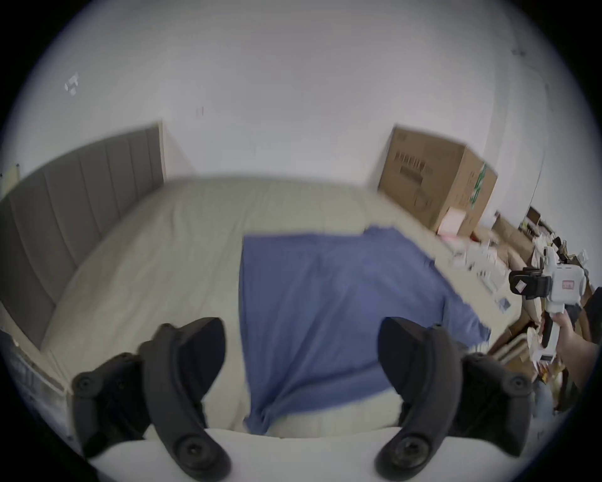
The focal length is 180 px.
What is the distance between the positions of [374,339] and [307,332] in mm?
138

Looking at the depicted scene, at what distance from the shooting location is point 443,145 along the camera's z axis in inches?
25.05

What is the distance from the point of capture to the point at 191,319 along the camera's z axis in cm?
28.2

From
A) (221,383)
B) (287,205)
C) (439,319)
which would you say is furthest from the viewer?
(287,205)

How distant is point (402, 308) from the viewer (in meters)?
0.37

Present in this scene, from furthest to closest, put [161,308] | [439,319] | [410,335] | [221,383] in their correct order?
[439,319], [161,308], [221,383], [410,335]

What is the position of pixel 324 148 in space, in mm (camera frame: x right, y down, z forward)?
(150, -595, 1029)

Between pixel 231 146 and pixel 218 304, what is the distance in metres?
0.94

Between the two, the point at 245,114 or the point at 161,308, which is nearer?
the point at 161,308

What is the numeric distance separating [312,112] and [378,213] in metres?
0.70

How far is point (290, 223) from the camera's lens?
614mm

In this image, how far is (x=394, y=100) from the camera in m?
0.86

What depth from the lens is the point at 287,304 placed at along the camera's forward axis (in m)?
0.35

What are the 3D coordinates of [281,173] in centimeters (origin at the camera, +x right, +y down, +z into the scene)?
(-12.8, -43.5, 107.5)

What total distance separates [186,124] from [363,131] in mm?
1115

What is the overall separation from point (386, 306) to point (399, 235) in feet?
1.30

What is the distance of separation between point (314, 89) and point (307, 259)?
3.229ft

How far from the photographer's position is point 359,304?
37.5 centimetres

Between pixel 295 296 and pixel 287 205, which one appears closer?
pixel 295 296

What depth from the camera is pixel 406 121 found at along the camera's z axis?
37.61 inches

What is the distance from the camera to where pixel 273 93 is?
770 mm

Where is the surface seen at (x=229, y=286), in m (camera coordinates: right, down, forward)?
(-0.157, 0.099, 0.364)

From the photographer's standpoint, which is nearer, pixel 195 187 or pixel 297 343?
pixel 297 343
